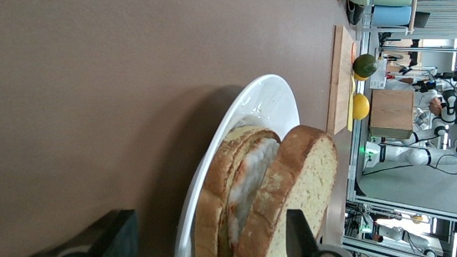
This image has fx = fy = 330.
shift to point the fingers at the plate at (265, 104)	Right: 3.7 centimeters / up: 5.0 centimeters.
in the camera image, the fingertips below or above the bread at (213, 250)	Above.
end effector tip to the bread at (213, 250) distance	4.0 centimeters.
